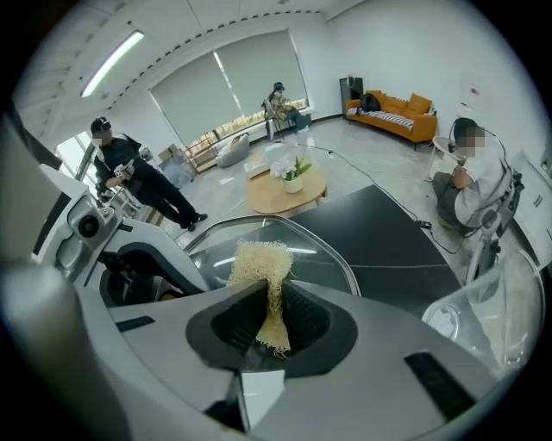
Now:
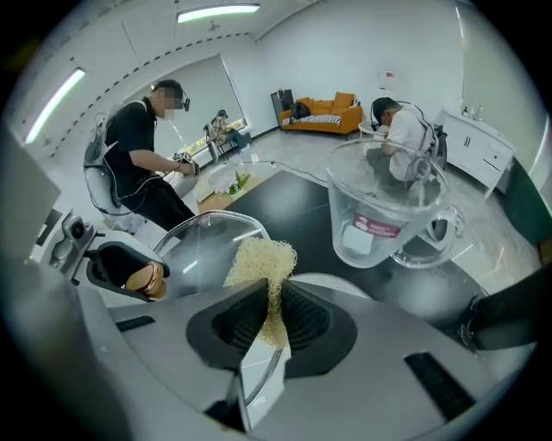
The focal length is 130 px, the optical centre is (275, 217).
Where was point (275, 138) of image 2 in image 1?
[337, 126]
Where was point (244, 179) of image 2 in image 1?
[303, 167]
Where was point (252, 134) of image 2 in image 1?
[313, 117]
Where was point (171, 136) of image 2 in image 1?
[230, 104]
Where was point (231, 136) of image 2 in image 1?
[291, 115]
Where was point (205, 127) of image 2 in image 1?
[263, 104]
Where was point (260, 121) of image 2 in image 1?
[323, 104]
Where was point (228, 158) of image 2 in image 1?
[284, 136]
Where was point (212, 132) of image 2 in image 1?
[270, 110]
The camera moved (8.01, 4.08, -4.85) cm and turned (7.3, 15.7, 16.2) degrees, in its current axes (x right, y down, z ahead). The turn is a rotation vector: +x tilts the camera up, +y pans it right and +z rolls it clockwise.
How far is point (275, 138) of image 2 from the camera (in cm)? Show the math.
In image 1: (337, 126)
Lens distortion: too large to triangulate
Estimated depth ≈ 291.8 cm
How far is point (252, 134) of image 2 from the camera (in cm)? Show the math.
In image 1: (313, 117)
Lens distortion: too large to triangulate
Estimated depth ≈ 331.9 cm
